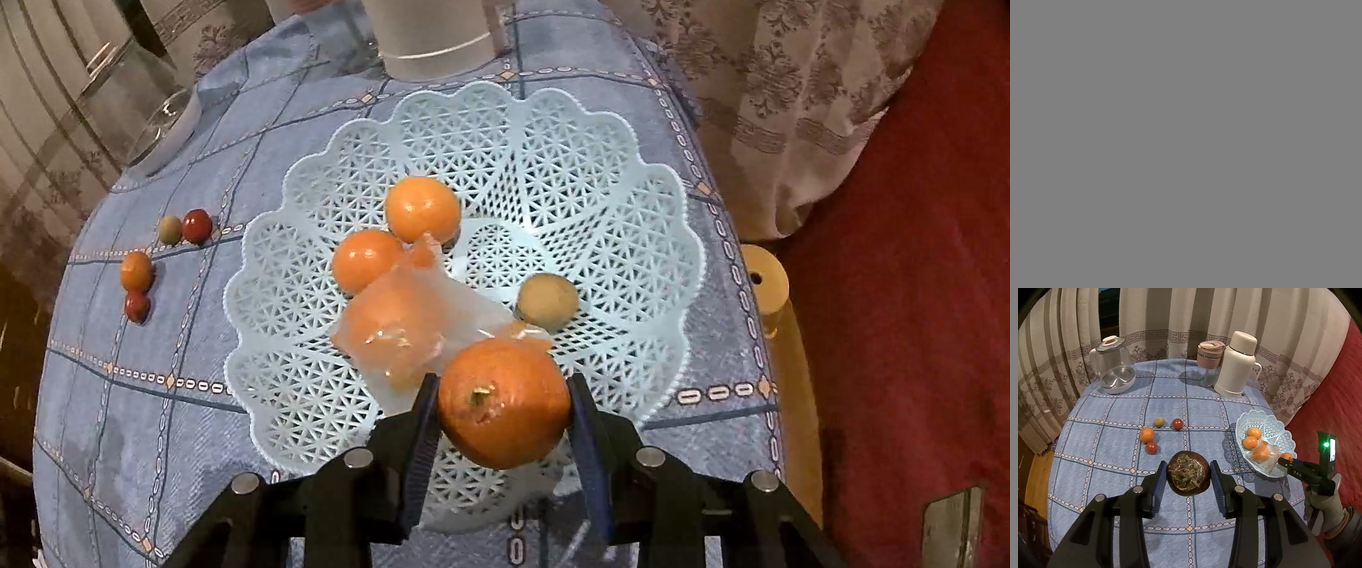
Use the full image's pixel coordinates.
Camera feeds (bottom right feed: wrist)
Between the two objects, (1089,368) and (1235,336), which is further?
(1089,368)

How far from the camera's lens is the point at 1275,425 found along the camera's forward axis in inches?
14.59

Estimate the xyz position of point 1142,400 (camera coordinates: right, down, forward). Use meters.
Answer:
(-0.153, -0.096, 0.416)

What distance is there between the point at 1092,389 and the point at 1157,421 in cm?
36.0

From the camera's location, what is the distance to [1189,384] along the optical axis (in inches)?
19.63

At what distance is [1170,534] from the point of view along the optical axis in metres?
0.20

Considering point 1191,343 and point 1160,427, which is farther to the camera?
point 1191,343

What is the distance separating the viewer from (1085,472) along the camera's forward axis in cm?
24.9

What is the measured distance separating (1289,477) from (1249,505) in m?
0.38

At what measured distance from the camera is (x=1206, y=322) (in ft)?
1.46

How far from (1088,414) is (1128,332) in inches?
14.64

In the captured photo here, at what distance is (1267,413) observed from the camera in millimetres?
464

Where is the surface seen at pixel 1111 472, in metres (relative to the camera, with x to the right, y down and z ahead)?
(-0.185, 0.102, 0.269)

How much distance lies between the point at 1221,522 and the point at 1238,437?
0.732 feet

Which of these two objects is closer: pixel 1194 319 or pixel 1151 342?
pixel 1194 319

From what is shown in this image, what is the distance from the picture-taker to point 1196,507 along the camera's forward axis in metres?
0.25

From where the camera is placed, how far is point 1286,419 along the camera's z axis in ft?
2.97

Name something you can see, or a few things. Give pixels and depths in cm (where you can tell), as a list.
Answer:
- glass kettle [1115,368]
- basket [1271,426]: 37.8 cm
- red sofa [1330,409]
- white thermos [1237,365]: 38.0 cm
- pink-lidded cup [1209,361]: 39.9 cm
